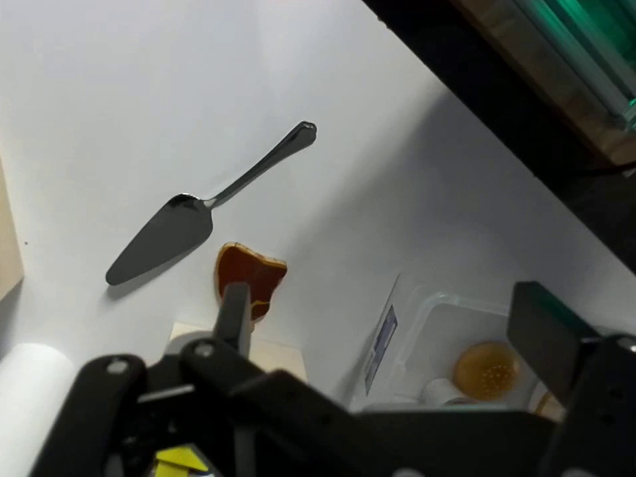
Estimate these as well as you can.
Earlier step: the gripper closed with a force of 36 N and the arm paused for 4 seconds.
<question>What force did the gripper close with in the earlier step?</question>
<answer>36 N</answer>
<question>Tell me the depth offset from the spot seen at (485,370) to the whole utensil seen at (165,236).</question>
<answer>Approximately -3.8 inches.</answer>
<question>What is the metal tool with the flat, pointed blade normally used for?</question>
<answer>It is normally used for cutting and serving slices of cake or pie.</answer>
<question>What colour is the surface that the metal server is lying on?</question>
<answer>The surface is white.</answer>
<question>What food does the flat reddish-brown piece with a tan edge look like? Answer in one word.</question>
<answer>Steak</answer>
